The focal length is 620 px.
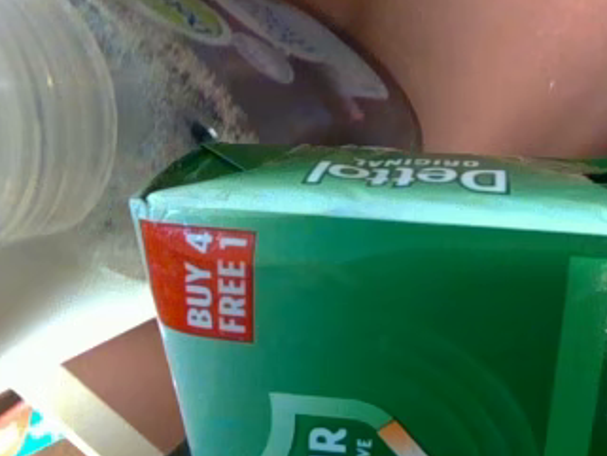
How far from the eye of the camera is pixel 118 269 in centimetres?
11.9

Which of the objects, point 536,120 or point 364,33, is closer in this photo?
point 536,120

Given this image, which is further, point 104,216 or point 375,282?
point 104,216

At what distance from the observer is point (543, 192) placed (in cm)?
5.9

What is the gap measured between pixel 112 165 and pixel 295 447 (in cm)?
6.0

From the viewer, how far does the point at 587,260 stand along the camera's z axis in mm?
51

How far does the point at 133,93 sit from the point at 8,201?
25mm

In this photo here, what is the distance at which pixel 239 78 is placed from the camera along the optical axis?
0.387 feet

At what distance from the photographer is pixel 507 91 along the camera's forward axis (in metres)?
0.174

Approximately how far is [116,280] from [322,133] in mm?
50

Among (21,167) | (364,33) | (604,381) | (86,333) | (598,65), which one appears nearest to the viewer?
(604,381)

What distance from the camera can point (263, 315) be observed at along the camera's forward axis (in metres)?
0.060

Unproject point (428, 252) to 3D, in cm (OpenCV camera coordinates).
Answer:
(1.1, 0.2, 5.4)

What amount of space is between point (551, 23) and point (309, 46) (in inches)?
2.75

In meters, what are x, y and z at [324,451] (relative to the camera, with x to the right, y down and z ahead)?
(0.002, 0.023, 0.064)

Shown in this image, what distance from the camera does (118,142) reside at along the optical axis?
10.5cm

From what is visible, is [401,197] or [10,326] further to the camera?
[10,326]

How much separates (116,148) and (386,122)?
0.081 meters

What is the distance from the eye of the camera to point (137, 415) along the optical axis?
153 mm

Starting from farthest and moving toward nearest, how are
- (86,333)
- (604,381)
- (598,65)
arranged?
(598,65) > (86,333) > (604,381)

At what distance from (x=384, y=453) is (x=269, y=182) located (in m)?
0.030

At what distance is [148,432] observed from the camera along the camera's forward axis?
5.90 inches

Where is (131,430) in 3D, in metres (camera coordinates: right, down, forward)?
(-0.039, 0.047, 0.149)
